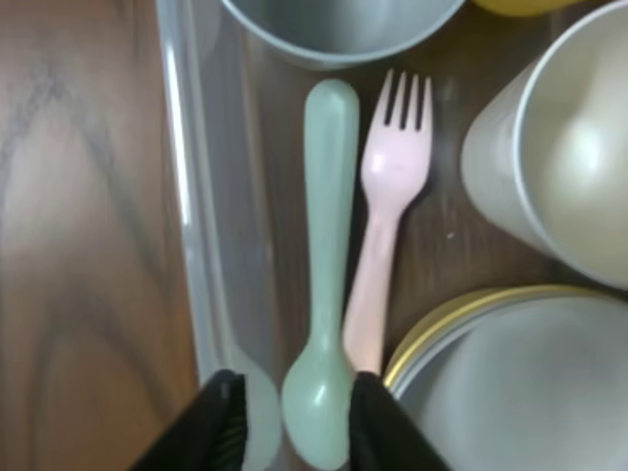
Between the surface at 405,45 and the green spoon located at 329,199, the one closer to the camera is the surface at 405,45.
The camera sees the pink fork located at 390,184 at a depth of 21.9 centimetres.
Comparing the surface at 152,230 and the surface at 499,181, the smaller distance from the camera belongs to the surface at 499,181.
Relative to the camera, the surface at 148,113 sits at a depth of 22.3 centimetres.
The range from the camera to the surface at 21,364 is 23.6 centimetres.
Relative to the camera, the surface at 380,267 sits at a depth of 22.5 centimetres.
